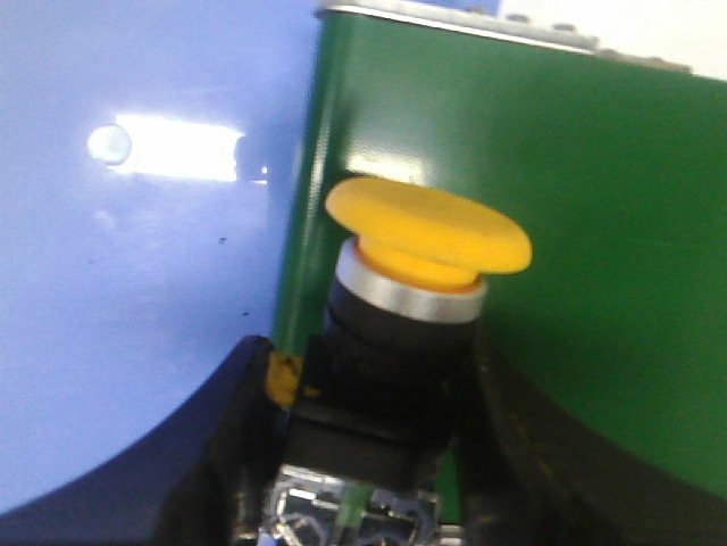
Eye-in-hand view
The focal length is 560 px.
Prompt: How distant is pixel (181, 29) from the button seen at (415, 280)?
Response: 15.3cm

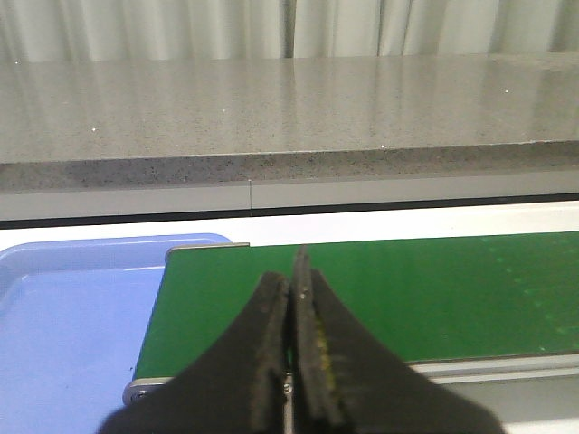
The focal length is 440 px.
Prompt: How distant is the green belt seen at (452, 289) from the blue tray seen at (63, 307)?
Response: 37.2cm

